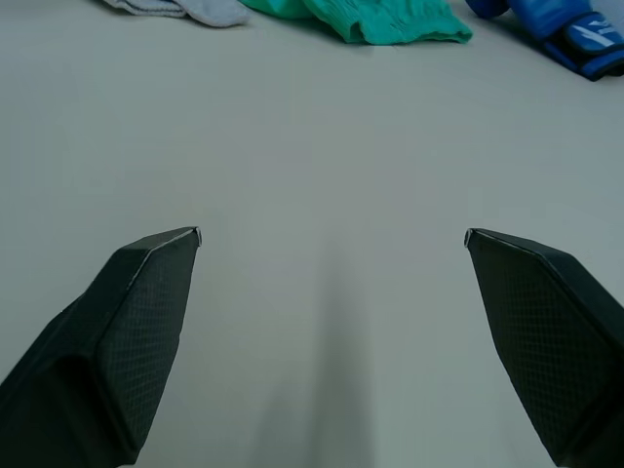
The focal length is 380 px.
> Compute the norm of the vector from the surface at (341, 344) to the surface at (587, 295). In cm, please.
9.0
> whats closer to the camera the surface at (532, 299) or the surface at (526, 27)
surface at (532, 299)
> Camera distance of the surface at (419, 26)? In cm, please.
43.9
